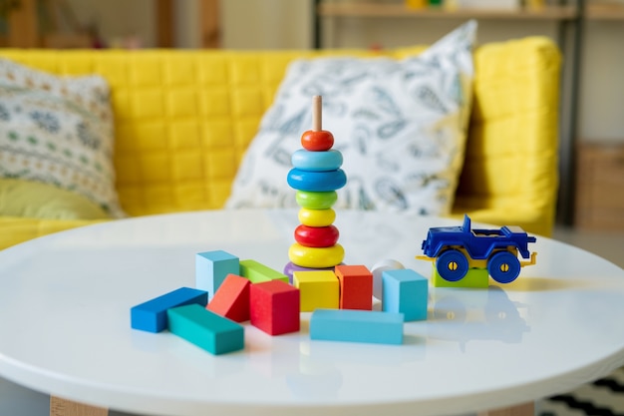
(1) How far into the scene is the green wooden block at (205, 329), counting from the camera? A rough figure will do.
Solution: 100cm
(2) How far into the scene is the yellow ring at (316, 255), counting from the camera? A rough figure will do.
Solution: 117cm
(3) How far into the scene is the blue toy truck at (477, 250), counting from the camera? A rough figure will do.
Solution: 117cm
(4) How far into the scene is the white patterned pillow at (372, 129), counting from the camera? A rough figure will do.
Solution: 187cm
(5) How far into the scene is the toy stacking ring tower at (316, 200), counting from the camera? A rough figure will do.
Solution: 117cm
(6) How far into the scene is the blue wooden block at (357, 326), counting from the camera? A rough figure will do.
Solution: 102cm
